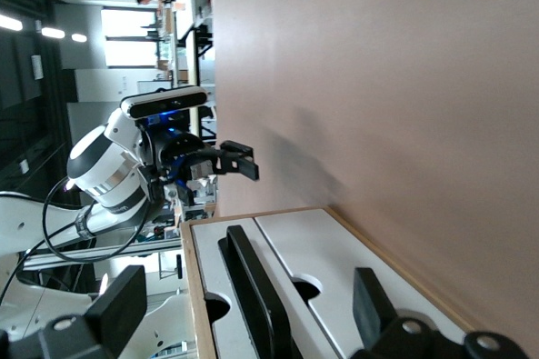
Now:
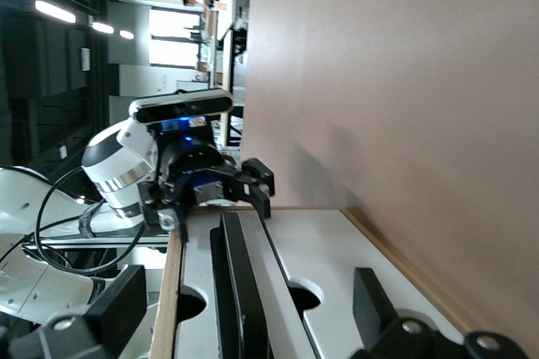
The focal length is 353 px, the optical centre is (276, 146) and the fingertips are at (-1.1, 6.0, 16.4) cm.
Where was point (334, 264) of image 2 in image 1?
[329, 260]
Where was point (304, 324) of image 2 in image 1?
[310, 310]
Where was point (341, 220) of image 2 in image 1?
[326, 219]
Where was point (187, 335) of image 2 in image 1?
[222, 331]
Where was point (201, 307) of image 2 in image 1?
[226, 309]
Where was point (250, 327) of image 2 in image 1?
[276, 318]
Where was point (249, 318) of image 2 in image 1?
[274, 312]
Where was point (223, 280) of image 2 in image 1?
[241, 285]
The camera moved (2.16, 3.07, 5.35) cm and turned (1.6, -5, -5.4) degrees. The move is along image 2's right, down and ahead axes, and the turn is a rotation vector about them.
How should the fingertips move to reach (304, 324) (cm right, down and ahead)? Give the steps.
Same point in image 1: (310, 310)
Lens distortion: small
Without the rotation = (310, 310) rotated by (-1.6, 5, 5.4) degrees = (326, 328)
Disparity in x = 326 − 304 = 22 px
Pixels from centre = 326 − 276 = 50 px
Depth = (focal length × move right − pixels from centre × move ahead) / disparity = (353 × 2.16 − 50 × 5.35) / 22 = (762.48 − 267.5) / 22 = 494.98 / 22 = 22.5 cm
Right of the camera ≈ 1.8 cm
Down from the camera ≈ 11.5 cm
From the fingertips = (right, down, depth) − fingertips = (1.8, 11.5, 22.5) − (-1.1, 6.0, 16.4) = (2.9, 5.5, 6.1) cm
Is that point where the fingertips would close? no
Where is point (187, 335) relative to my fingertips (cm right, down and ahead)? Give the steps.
Same point in image 1: (222, 331)
Lens distortion: small
Without the rotation = (222, 331) rotated by (-1.6, 5, 5.4) degrees = (235, 337)
Disparity in x = 235 − 187 = 48 px
Pixels from centre = 235 − 276 = -41 px
Depth = (focal length × move right − pixels from centre × move ahead) / disparity = (353 × 2.16 − (-41) × 5.35) / 48 = (762.48 − (-219.35)) / 48 = 981.83 / 48 = 20.5 cm
Right of the camera ≈ -5.2 cm
Down from the camera ≈ 11.2 cm
From the fingertips = (right, down, depth) − fingertips = (-5.2, 11.2, 20.5) − (-1.1, 6.0, 16.4) = (-4.1, 5.2, 4.1) cm
Is that point where the fingertips would close? no
